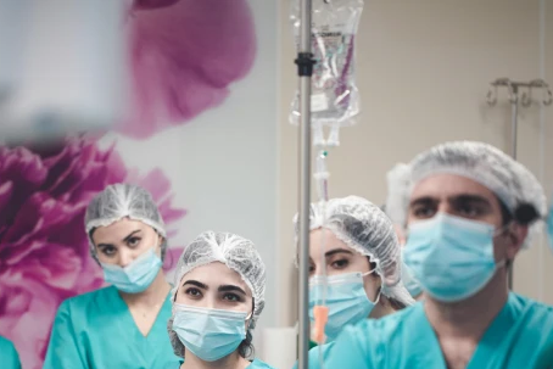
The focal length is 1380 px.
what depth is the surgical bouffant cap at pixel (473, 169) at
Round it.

7 feet

